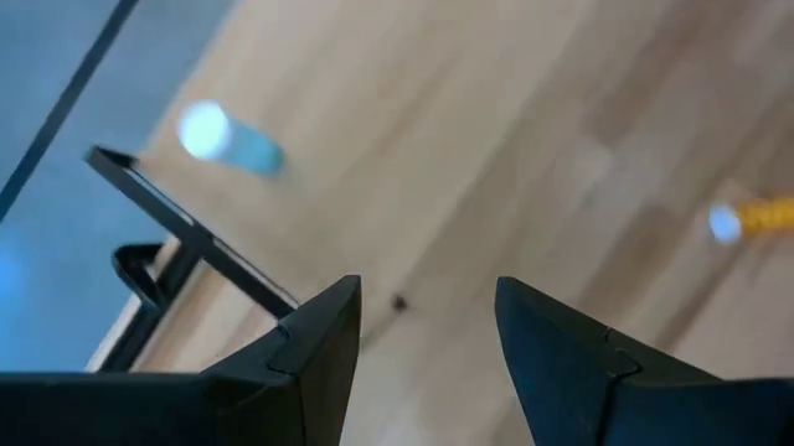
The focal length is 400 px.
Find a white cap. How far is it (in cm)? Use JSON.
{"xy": [205, 123], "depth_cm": 18.9}
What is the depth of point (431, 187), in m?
0.377
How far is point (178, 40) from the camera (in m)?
1.377
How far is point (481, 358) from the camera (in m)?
0.360
